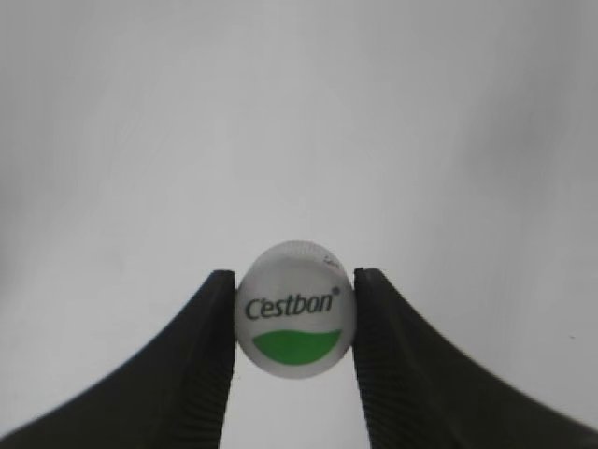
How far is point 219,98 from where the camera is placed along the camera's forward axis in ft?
0.75

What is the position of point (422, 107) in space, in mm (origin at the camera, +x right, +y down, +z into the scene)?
(58, -48, 220)

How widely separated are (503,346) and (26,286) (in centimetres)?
25.5

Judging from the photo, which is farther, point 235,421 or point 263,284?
point 235,421

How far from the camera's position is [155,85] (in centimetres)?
23.2

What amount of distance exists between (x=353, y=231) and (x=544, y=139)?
0.10 metres

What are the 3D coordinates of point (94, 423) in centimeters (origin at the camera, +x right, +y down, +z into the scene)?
(-2.7, 2.8, 6.1)

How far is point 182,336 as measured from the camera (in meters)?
0.09

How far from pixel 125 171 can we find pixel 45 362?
11.9 cm

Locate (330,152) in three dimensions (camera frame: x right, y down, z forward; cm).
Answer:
(1.4, -2.7, 22.7)

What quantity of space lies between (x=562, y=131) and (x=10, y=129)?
0.907 ft

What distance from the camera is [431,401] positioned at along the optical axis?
65mm

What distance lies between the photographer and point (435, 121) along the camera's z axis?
22.0 centimetres

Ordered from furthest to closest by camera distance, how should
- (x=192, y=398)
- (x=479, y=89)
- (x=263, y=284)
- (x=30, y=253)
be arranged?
(x=30, y=253) → (x=479, y=89) → (x=263, y=284) → (x=192, y=398)

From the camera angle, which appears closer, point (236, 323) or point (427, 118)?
point (236, 323)

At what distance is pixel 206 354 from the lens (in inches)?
3.34

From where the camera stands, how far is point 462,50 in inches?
8.45

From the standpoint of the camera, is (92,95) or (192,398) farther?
(92,95)

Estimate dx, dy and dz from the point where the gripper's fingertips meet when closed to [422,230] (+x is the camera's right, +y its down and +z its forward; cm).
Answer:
(6.1, -1.4, 10.7)

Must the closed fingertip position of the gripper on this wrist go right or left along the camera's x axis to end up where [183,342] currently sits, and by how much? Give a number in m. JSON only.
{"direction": "left", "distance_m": 0.020}

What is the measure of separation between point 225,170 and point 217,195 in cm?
1.4

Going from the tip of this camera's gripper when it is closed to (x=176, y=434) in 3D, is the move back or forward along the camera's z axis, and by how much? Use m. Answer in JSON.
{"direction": "back", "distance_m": 0.058}

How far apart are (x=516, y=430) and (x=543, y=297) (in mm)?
192

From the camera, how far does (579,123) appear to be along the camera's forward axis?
21.4cm

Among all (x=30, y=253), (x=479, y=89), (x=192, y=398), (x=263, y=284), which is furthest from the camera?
(x=30, y=253)

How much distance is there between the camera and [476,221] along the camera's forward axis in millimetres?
225

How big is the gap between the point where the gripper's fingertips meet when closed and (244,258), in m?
0.12
